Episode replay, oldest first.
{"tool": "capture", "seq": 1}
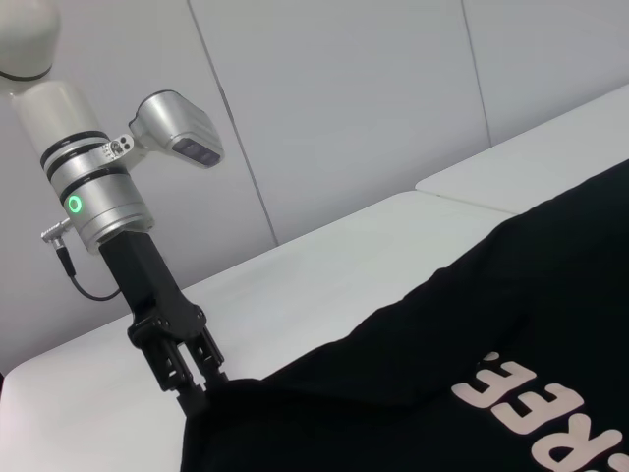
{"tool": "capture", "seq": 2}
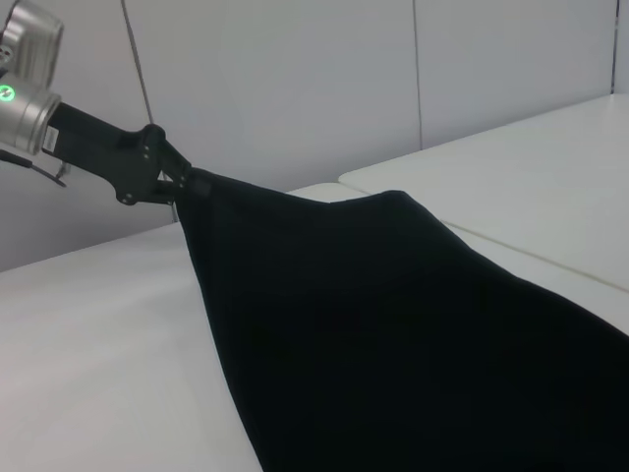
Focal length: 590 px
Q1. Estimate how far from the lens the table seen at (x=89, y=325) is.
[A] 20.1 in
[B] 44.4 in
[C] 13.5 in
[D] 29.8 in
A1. [A] 20.1 in

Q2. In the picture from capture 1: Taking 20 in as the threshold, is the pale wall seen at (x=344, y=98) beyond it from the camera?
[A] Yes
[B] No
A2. [A] Yes

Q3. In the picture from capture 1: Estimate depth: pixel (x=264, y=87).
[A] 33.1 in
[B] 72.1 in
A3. [A] 33.1 in

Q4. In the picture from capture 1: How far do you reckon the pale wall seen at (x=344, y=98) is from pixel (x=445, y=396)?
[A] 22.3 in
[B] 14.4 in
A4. [A] 22.3 in

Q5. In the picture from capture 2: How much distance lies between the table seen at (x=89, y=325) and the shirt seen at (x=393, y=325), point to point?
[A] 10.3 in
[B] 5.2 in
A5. [A] 10.3 in

